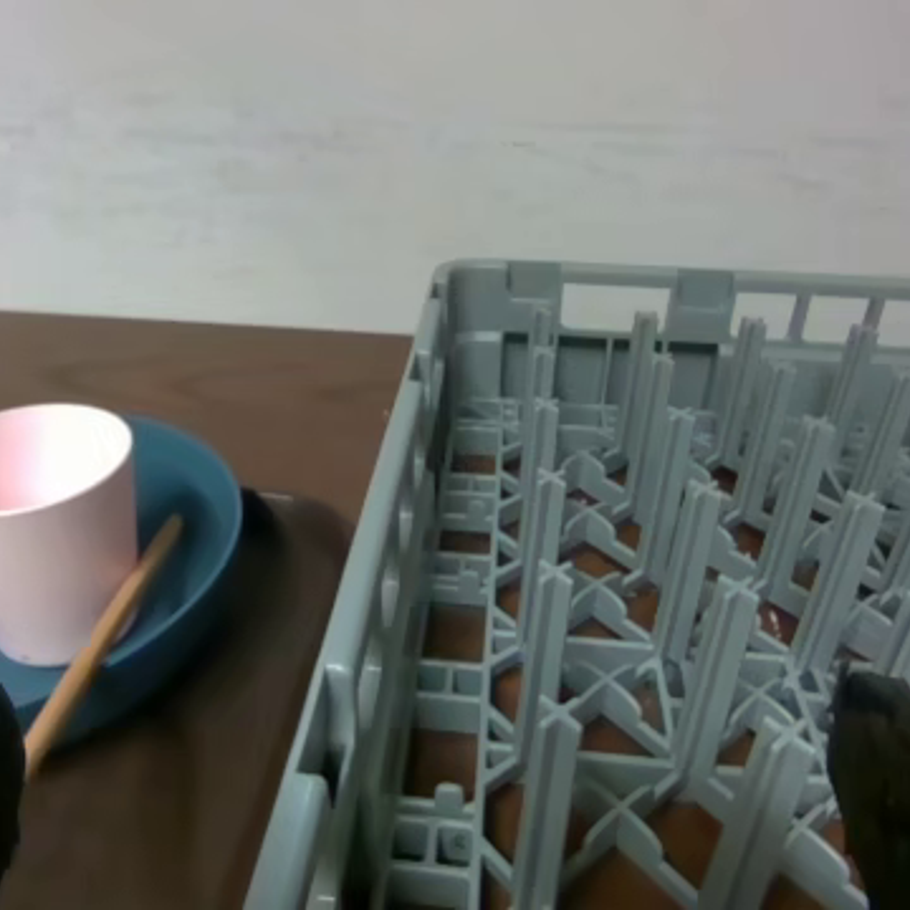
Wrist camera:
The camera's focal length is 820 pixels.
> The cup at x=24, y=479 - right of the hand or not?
no
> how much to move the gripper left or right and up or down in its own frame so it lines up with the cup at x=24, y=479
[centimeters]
left 15.3 cm; down 7.3 cm
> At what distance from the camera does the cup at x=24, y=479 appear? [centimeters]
32.3 cm
